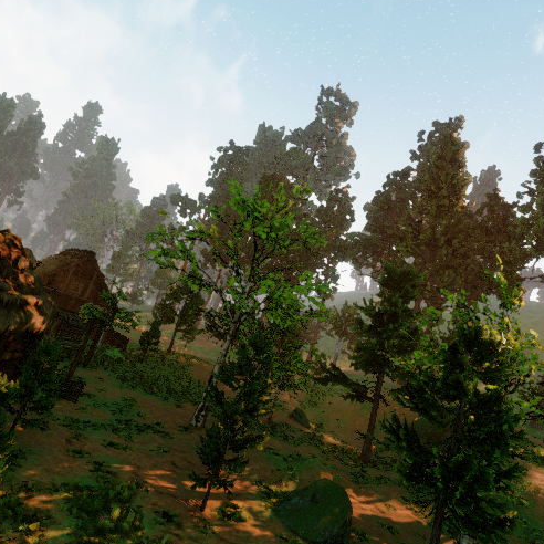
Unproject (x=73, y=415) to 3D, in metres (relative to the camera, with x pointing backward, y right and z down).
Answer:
(-16.60, -9.25, 6.67)

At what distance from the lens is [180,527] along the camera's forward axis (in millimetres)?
10622

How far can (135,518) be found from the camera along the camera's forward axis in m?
10.1

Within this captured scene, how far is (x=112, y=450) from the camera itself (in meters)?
14.4

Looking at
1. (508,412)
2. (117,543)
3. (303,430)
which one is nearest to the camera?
(117,543)

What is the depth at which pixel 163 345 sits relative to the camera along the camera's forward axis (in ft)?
139

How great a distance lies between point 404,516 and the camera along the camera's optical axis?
16354mm

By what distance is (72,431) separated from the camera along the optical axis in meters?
14.9

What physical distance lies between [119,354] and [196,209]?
41597 millimetres

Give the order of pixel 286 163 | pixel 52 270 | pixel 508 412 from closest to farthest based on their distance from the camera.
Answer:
pixel 508 412 < pixel 52 270 < pixel 286 163

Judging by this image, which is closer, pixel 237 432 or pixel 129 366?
pixel 237 432

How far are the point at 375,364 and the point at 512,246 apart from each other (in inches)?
822

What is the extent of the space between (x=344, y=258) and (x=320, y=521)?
43946 mm

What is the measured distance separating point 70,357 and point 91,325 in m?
5.39

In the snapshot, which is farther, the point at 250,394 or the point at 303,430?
the point at 303,430

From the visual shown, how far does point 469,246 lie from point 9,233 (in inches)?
1627

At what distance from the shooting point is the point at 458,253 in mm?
41032

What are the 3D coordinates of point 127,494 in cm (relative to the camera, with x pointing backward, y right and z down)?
(-1103, -446, 689)

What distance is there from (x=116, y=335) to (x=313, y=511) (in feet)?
87.0

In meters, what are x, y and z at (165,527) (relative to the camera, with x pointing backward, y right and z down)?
(-10.39, -3.10, 7.45)

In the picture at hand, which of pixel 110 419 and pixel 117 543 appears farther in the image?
pixel 110 419

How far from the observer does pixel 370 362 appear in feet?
76.6

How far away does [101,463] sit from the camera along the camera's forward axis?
1281 centimetres
